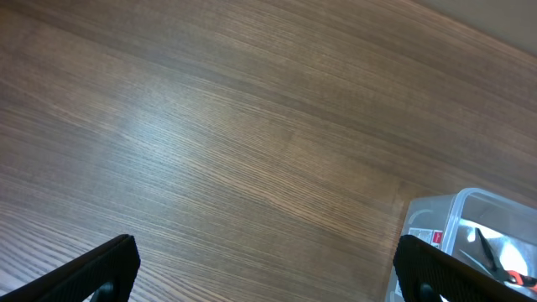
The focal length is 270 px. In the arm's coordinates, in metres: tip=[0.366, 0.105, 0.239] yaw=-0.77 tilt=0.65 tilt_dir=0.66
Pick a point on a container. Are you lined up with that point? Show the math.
Container: pixel (445, 217)
Where the gripper would land, going straight down: (246, 216)
Error right in the image ~ 0.204 m
Error up in the image ~ 0.003 m
Image right, in the arm's axes = (cos(yaw), sin(yaw)) = (cos(-0.77), sin(-0.77)) = (0.718, -0.696)
Image up, in the arm's axes = (-sin(yaw), cos(yaw)) = (0.696, 0.718)
Move = error right * image right + error up * image up = 0.204 * (0.718, -0.696) + 0.003 * (0.696, 0.718) = (0.149, -0.140) m
Target = tip + move = (0.366, 0.105) + (0.149, -0.140) = (0.515, -0.035) m
Length of the move = sqrt(0.149**2 + (-0.140)**2) = 0.204 m
Lined up (within 0.02 m)? 0.204 >= 0.02, so no
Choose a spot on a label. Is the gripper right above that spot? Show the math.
Label: pixel (435, 234)
Where the gripper would land, going straight down: (246, 216)
Error right in the image ~ 0.200 m
Error up in the image ~ -0.015 m
Image right, in the arm's axes = (cos(yaw), sin(yaw)) = (cos(-0.77), sin(-0.77)) = (0.718, -0.696)
Image up, in the arm's axes = (-sin(yaw), cos(yaw)) = (0.696, 0.718)
Move = error right * image right + error up * image up = 0.200 * (0.718, -0.696) + (-0.015) * (0.696, 0.718) = (0.133, -0.150) m
Target = tip + move = (0.366, 0.105) + (0.133, -0.150) = (0.499, -0.045) m
Length of the move = sqrt(0.133**2 + (-0.150)**2) = 0.200 m
Lined up (within 0.02 m)? 0.200 >= 0.02, so no
